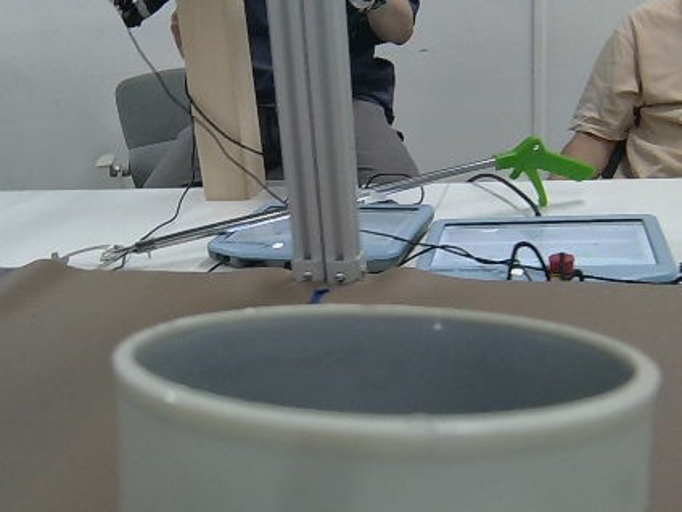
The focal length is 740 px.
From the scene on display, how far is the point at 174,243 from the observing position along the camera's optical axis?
113.0cm

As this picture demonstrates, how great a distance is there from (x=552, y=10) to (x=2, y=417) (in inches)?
87.29

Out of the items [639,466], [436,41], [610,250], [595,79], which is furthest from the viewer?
[436,41]

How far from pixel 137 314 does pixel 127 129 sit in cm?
206.0

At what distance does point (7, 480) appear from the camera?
46.9cm

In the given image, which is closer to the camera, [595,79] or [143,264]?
[143,264]

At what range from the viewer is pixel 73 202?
1.516 meters

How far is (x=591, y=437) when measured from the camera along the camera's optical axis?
91mm

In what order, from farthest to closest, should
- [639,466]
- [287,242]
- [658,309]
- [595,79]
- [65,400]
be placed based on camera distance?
[595,79] > [287,242] > [658,309] > [65,400] > [639,466]

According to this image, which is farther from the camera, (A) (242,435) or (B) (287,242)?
(B) (287,242)

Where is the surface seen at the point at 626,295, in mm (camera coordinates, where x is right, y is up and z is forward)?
(243, -33, 650)

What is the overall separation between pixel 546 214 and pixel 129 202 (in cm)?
80.3

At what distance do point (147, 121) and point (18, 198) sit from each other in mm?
1048

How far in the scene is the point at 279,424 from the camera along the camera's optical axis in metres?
0.075

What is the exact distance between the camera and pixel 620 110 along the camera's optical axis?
64.43 inches

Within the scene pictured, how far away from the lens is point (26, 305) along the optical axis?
0.743 metres

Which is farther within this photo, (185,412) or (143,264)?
(143,264)

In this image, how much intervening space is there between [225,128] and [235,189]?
0.116 m

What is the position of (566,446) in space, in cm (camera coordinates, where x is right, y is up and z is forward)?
(2.4, -2.1, 8.3)

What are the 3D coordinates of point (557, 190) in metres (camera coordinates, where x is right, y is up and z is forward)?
(0.363, 0.110, 1.272)

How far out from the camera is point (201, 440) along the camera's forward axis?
7.9 centimetres

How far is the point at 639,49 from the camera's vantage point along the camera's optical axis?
161.5 centimetres

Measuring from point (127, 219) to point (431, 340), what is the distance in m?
1.275
